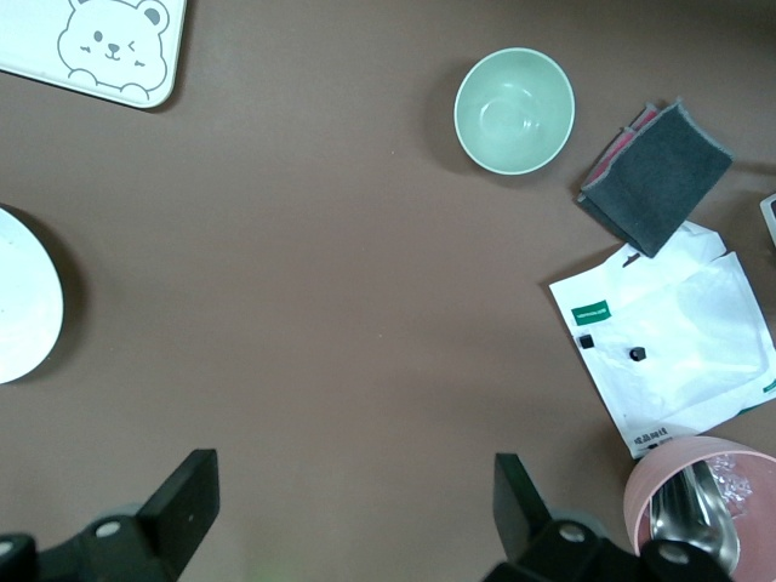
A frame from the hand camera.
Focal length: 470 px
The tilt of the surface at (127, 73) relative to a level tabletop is 1°.
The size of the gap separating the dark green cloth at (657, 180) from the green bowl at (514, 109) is 5.7 cm.
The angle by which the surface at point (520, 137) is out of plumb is 77°.
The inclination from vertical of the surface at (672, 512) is 74°.
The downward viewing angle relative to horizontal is 78°.
